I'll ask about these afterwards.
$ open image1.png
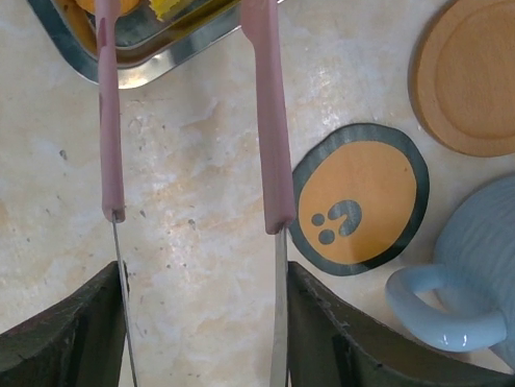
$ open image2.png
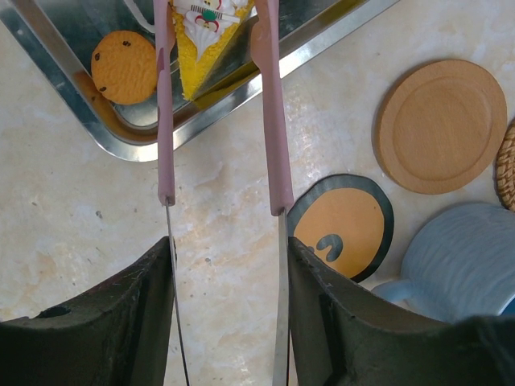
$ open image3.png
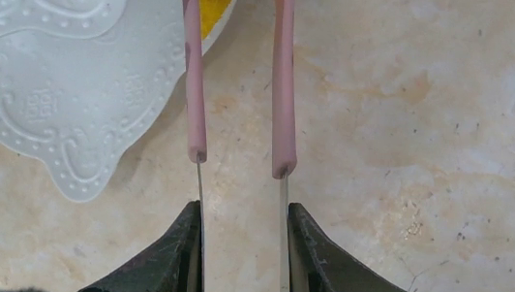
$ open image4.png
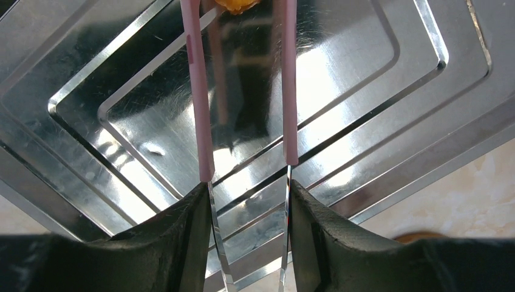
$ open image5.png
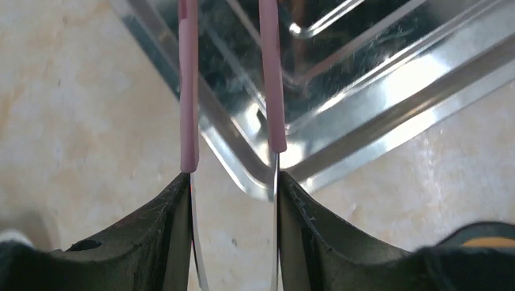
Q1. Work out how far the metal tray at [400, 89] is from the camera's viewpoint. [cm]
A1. 21.1 cm

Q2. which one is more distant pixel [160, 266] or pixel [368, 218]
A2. Pixel [368, 218]

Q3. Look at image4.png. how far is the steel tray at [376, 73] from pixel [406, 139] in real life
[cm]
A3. 5.3 cm

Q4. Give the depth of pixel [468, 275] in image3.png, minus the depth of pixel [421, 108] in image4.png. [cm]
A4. 6.8 cm

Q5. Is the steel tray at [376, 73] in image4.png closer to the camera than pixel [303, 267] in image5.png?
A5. Nope

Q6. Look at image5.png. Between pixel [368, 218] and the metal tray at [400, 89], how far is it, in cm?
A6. 8.9 cm

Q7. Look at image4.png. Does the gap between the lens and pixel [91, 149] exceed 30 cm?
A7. Nope

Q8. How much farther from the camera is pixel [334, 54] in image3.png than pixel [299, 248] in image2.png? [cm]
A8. 11.8 cm

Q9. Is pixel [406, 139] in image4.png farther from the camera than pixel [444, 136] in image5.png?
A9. Nope

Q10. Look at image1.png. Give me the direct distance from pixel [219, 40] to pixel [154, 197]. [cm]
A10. 9.5 cm

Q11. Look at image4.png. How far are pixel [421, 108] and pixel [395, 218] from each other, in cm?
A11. 8.9 cm

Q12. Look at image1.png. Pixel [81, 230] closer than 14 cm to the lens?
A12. Nope

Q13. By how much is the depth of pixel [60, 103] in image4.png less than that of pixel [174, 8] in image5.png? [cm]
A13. 5.7 cm

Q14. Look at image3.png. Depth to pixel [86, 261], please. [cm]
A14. 26.8 cm

